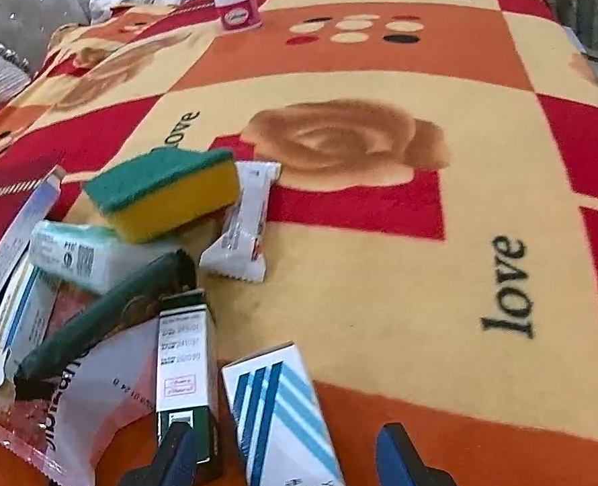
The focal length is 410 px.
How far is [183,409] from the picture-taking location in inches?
5.32

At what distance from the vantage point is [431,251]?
19.3 centimetres

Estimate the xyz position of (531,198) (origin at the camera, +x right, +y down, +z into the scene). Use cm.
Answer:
(12.8, -3.0, 20.6)

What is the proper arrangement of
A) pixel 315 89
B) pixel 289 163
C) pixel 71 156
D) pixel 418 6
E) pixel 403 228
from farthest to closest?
pixel 418 6
pixel 71 156
pixel 315 89
pixel 289 163
pixel 403 228

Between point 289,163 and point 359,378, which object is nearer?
point 359,378

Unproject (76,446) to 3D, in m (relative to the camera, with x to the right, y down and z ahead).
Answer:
(-0.090, 0.078, 0.134)

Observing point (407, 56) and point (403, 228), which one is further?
point (407, 56)

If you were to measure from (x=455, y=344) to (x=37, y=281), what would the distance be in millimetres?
211

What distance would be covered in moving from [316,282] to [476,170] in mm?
121

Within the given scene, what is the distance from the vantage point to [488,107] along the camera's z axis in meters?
0.27

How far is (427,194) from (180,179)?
12.8 cm

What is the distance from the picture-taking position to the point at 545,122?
9.98 inches

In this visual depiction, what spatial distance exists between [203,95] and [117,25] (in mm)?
856

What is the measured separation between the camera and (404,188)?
226mm

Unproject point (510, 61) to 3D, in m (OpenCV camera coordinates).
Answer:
(0.193, -0.178, 0.326)

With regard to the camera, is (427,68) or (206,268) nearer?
(206,268)

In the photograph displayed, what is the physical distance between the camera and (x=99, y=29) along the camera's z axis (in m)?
0.93

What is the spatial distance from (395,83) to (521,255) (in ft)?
0.62

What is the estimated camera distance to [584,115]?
0.847ft

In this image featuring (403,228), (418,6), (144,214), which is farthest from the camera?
(418,6)

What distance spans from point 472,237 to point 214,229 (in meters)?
0.13

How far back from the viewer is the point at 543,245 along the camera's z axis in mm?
183

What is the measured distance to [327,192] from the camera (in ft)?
0.77
